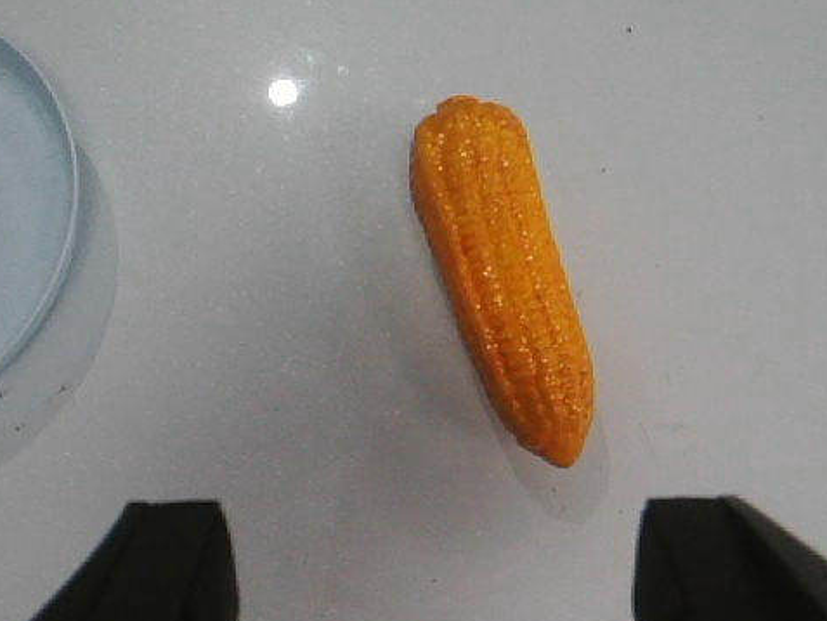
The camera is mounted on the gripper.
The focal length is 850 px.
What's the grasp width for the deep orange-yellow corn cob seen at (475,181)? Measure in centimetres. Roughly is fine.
The deep orange-yellow corn cob seen at (475,181): about 4 cm.

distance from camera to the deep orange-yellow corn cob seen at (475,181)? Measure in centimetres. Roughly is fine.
Approximately 30 cm.

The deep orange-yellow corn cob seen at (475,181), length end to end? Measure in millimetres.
Around 135 mm, longest side.

